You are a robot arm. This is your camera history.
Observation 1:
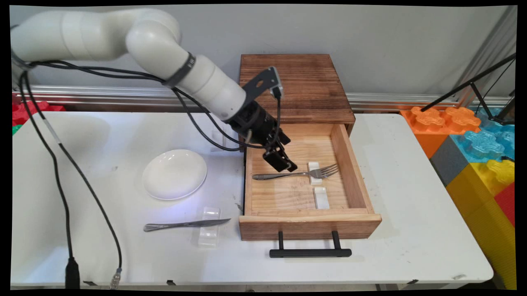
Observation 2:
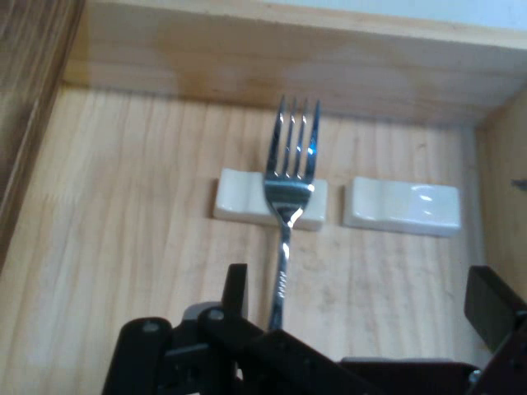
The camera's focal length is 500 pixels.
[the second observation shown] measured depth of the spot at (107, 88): 37 cm.
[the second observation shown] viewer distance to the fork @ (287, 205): 33 cm.
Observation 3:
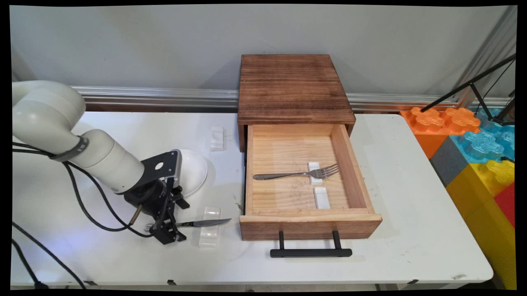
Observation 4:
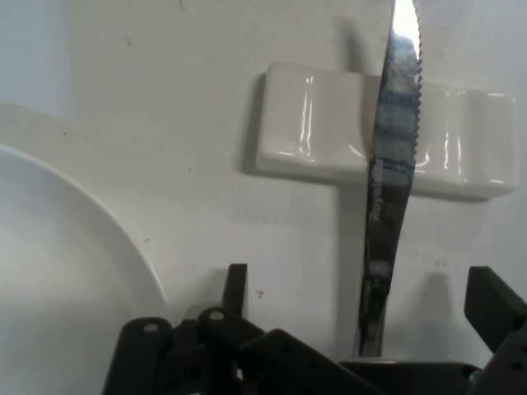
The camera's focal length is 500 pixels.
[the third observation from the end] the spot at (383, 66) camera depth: 33 cm.
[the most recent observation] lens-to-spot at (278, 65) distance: 19 cm.
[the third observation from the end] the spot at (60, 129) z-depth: 36 cm.
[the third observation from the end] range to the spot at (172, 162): 35 cm.
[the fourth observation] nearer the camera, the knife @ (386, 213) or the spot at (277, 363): The spot at (277, 363).
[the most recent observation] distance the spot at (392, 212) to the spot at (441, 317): 5 cm.
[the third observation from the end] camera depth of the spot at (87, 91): 37 cm.
